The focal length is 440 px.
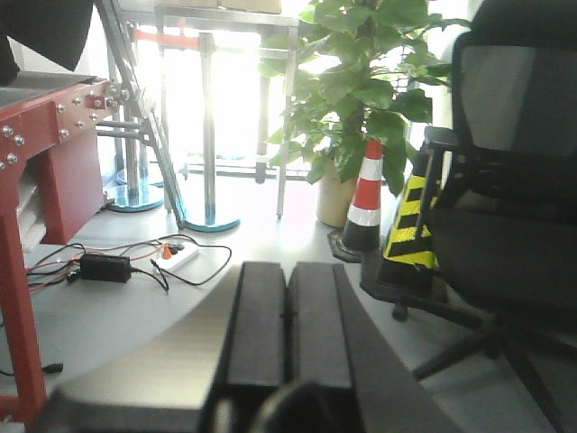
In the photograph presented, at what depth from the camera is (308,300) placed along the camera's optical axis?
94mm

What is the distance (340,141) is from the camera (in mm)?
1861

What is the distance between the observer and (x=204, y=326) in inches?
3.40

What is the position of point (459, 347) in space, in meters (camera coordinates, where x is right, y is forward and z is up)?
(0.507, 1.268, -0.435)

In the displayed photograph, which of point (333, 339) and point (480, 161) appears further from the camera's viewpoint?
point (480, 161)

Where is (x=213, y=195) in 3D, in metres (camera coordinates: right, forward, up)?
(-0.300, 1.983, -0.003)

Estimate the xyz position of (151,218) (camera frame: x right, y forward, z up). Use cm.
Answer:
(-60.5, 208.0, -11.3)

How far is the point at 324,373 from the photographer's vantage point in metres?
0.074

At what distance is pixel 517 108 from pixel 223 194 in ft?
4.897

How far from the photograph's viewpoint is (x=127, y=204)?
2.149 m

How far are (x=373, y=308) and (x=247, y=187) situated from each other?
1.218 meters

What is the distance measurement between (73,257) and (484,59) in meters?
1.608

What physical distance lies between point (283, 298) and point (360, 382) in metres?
0.028

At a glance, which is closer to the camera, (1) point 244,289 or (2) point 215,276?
(1) point 244,289

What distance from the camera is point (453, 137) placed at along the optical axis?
4.471ft

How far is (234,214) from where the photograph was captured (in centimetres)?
215.5

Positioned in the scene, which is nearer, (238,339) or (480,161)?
(238,339)

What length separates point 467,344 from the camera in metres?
1.286

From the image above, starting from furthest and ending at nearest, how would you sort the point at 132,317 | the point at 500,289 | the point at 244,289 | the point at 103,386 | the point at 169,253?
the point at 169,253, the point at 132,317, the point at 500,289, the point at 244,289, the point at 103,386

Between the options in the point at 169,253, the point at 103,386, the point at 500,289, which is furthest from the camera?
the point at 169,253

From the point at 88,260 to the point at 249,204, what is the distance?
0.915 m

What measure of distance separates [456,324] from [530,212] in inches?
17.50

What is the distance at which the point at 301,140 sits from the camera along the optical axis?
208.9 centimetres
